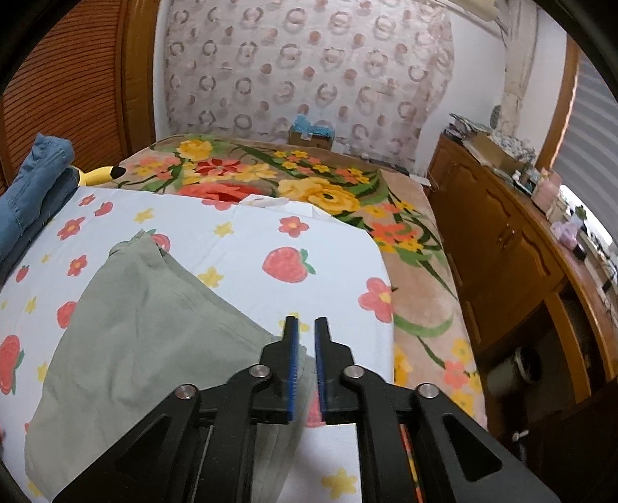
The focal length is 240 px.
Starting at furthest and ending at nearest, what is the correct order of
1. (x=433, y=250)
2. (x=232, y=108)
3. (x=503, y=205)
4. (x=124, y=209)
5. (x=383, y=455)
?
(x=232, y=108)
(x=503, y=205)
(x=433, y=250)
(x=124, y=209)
(x=383, y=455)

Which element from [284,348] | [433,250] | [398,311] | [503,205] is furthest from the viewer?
[503,205]

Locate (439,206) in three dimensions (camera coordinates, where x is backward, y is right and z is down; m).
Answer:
(-1.624, 0.961, -0.345)

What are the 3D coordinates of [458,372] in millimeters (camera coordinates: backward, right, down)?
(-445, 353, 275)

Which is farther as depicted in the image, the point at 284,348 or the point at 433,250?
the point at 433,250

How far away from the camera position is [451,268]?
138.4cm

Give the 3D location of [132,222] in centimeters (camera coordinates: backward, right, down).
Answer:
(-31.5, -27.9, -5.0)

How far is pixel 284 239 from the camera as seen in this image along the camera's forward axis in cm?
33.5

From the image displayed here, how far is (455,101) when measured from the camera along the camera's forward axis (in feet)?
4.577

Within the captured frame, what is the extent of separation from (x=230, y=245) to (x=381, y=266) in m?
0.204

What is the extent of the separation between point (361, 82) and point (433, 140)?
2.384 ft

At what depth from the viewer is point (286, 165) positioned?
3.579ft

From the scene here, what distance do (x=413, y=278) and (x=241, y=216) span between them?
0.506 meters

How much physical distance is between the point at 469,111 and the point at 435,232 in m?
1.421

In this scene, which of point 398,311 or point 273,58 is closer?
point 398,311

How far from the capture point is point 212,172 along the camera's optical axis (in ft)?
3.098

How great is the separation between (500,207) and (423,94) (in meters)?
1.040

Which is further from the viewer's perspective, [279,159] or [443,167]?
[443,167]

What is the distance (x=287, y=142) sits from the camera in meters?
1.856

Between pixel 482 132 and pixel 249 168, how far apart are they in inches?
59.55

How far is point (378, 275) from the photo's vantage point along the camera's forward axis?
0.315 metres

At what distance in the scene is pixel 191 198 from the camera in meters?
0.371

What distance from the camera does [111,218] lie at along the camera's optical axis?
314 millimetres
